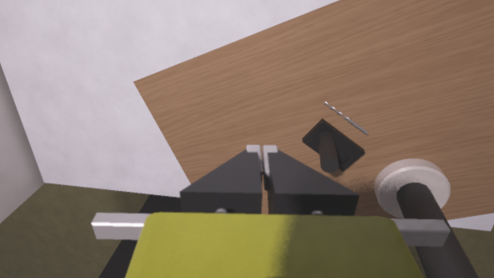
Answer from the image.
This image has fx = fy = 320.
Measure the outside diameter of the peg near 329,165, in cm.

2.0

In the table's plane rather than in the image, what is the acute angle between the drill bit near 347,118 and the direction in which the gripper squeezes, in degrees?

34

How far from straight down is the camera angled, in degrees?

32

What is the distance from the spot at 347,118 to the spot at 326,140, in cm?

4.3

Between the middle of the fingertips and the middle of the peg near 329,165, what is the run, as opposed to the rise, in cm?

14.2

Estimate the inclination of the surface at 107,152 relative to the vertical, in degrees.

90

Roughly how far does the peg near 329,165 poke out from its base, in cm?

6.3

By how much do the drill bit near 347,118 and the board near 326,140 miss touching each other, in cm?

1.7

